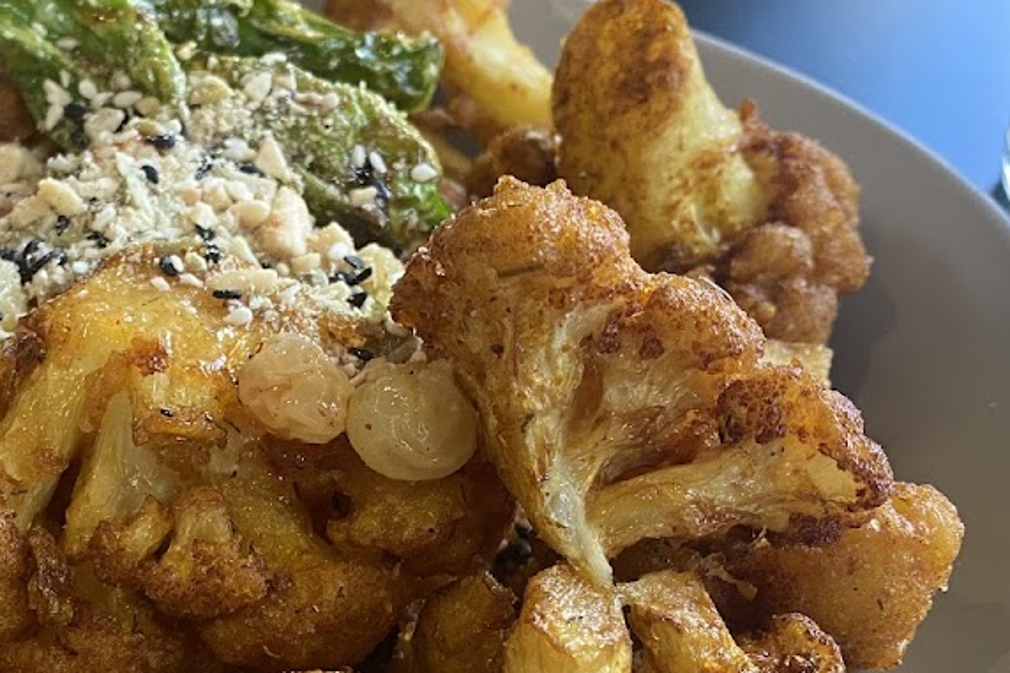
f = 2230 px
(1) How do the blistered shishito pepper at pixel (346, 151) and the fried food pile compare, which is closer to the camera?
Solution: fried food pile
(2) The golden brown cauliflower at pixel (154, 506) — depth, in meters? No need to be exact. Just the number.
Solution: 0.27
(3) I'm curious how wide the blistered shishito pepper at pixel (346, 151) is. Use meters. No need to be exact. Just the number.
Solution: 0.02
